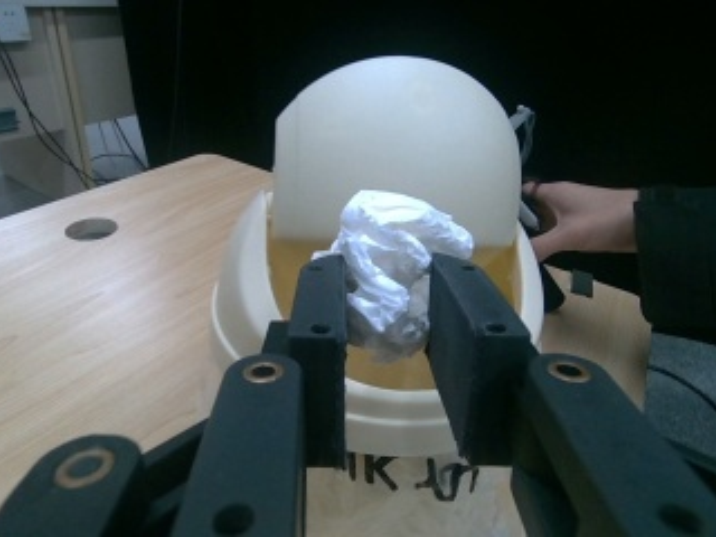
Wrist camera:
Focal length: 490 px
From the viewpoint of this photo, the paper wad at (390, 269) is 111 mm away.
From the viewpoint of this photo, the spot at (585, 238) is 363 mm away.
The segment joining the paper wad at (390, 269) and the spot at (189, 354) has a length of 284 mm.
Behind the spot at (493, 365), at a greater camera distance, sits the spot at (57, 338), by 273 mm.
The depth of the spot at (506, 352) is 77 mm.
